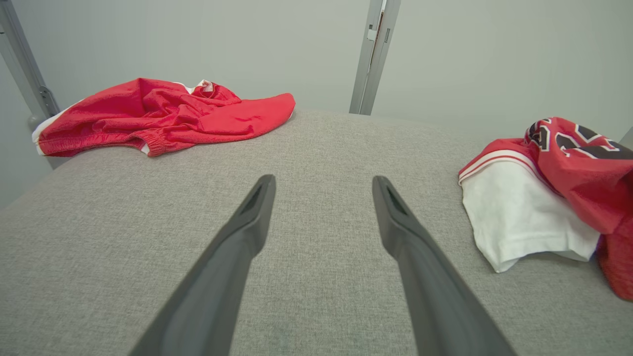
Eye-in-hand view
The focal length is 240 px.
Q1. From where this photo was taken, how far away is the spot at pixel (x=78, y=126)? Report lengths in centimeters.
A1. 29.0 centimeters

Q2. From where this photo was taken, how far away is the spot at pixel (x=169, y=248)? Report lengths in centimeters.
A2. 19.2 centimeters

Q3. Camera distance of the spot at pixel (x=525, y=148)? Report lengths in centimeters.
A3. 25.5 centimeters

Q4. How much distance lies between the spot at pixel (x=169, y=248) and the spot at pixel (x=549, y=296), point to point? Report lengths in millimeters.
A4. 320 millimeters

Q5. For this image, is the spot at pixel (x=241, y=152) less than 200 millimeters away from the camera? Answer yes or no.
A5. no

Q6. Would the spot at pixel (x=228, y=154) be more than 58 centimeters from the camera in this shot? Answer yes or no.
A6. no

